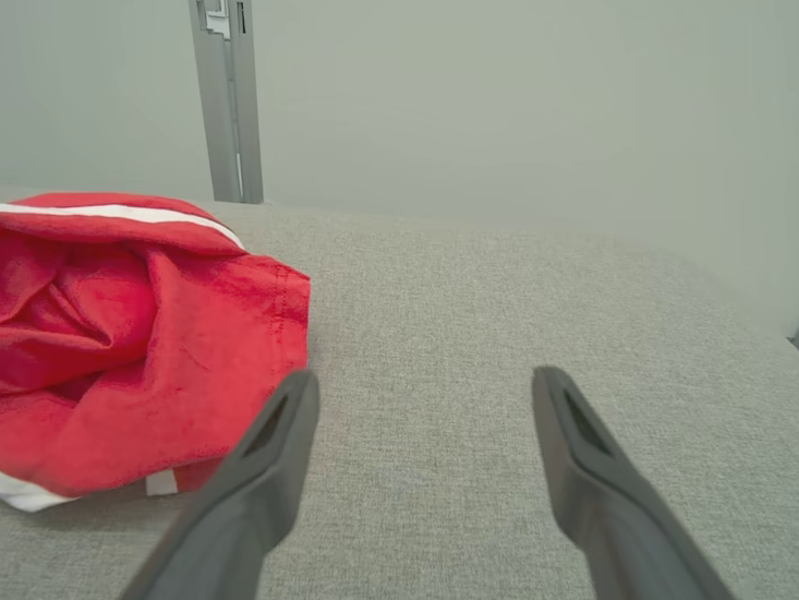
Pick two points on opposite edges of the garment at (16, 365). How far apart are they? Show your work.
Physical size ≈ 12.4 cm
Edges: (16, 202), (16, 506)
Apparent size = 506 − 202 = 304 px
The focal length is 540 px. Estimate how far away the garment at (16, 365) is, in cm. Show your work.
Depth = focal length × physical size / apparent size = 540 × 12.4 / 304 = 22.0 cm
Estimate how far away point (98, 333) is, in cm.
22.5
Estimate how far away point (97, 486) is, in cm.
18.7
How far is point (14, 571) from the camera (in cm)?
18.9
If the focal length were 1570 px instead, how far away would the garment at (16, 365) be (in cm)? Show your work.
Depth = focal length × physical size / apparent size = 1570 × 12.4 / 304 = 64.0 cm
